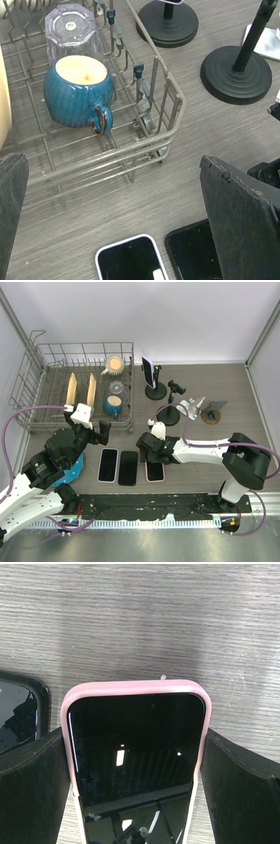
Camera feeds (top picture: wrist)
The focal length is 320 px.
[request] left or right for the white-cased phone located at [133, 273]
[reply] right
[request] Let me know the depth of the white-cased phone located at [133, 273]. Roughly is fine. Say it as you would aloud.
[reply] thirty-six centimetres
